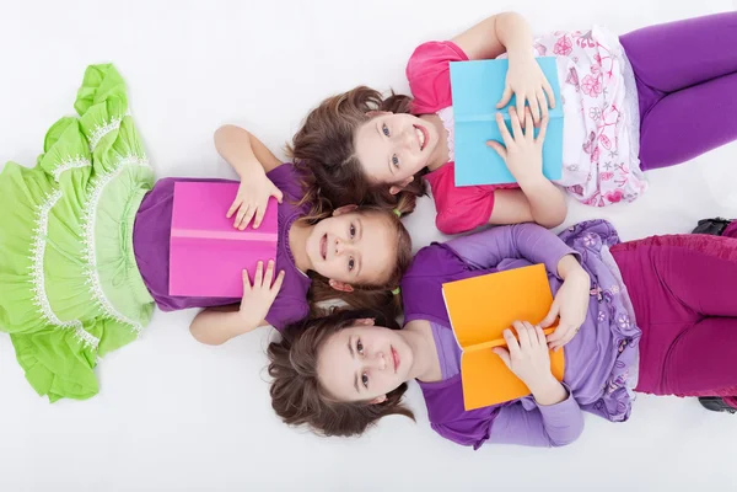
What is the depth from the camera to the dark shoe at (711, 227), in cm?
124.4
